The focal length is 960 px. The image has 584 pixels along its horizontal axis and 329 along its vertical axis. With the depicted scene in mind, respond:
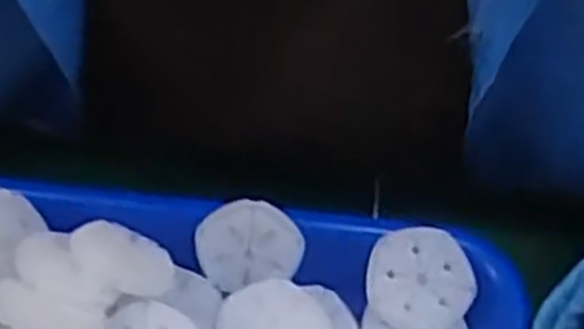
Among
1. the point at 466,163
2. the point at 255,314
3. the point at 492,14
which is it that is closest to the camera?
the point at 492,14

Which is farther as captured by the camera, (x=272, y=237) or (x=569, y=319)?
(x=272, y=237)

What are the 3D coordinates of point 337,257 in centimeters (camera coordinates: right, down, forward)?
(1.7, 3.4, 35.1)

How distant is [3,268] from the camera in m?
0.32

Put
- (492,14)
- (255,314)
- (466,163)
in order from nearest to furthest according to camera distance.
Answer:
(492,14) → (255,314) → (466,163)

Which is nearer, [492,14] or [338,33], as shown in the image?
[492,14]

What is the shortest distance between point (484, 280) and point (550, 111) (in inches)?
2.54

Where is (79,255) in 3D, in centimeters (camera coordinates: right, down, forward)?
(-7.3, 3.1, 32.8)

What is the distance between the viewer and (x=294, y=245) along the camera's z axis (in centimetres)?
34.6

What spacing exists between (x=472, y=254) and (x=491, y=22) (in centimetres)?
8.9

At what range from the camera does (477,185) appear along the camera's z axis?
387 mm

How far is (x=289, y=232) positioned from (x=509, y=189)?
0.10 metres

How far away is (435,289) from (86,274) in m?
0.12

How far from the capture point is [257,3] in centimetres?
33.5

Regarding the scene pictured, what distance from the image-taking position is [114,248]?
13.14 inches

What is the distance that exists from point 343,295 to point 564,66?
11.3 cm

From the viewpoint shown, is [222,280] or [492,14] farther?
[222,280]

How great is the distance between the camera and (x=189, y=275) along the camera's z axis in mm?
351

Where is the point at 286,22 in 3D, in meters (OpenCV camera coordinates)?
(-0.002, -0.050, 0.339)

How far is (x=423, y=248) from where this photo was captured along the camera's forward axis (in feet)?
1.13

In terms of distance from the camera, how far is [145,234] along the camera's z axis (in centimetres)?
35.0

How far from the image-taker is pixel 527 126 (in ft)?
1.12
